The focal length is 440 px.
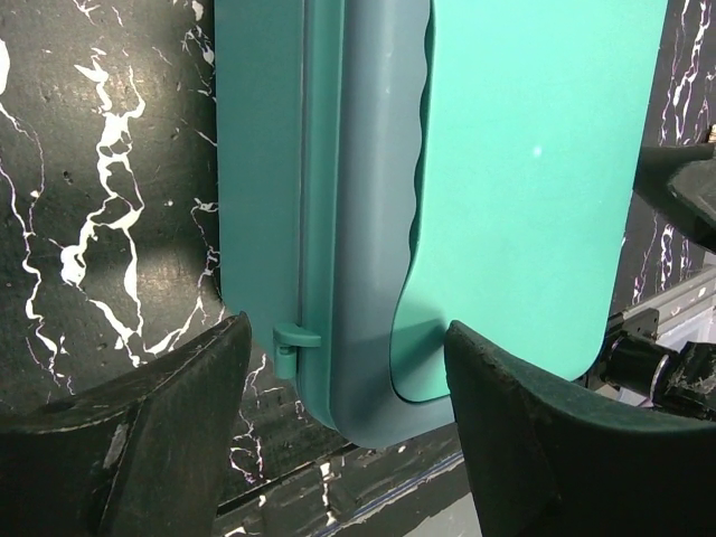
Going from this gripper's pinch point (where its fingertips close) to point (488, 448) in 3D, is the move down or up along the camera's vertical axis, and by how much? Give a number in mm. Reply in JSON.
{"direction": "down", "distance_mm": 21}

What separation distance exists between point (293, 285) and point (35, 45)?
0.17 meters

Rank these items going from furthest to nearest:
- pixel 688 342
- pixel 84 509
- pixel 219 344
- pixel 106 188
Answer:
pixel 688 342 > pixel 106 188 > pixel 219 344 > pixel 84 509

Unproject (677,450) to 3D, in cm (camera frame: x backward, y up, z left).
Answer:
(-4.5, -1.8, -3.4)

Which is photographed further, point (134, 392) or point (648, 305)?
point (648, 305)

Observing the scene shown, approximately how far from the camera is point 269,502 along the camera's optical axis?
0.32m

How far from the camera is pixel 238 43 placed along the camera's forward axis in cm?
18.7

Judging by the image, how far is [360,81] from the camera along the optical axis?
0.388ft

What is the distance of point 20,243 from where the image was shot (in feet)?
0.69

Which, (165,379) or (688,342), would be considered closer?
(165,379)

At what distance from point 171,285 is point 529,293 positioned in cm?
18.9

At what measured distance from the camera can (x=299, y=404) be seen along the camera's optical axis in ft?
1.03

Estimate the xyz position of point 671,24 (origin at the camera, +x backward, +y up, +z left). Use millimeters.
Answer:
(-451, 257, -335)

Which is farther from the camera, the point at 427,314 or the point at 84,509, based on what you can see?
the point at 427,314

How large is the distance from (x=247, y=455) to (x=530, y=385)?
10.32 inches

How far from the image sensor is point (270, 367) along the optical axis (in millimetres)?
295

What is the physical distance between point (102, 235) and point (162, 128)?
64 mm

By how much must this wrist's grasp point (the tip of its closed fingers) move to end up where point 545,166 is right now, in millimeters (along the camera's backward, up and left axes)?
(-10, 57, -73)

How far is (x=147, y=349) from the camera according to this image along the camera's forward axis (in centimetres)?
25.1

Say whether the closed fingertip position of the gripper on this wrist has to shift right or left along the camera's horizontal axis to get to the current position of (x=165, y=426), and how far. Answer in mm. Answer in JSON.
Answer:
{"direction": "left", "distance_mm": 34}

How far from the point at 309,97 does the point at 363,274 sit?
0.06 metres

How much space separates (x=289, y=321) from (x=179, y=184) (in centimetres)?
12.9

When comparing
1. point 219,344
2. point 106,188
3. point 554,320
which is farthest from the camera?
point 106,188

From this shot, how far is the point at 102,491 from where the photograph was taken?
6.3cm

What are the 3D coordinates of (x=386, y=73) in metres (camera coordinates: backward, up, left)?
(-0.119, 0.054, -0.010)

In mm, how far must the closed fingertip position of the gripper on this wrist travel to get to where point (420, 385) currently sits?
33

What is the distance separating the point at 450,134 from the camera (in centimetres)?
13.3
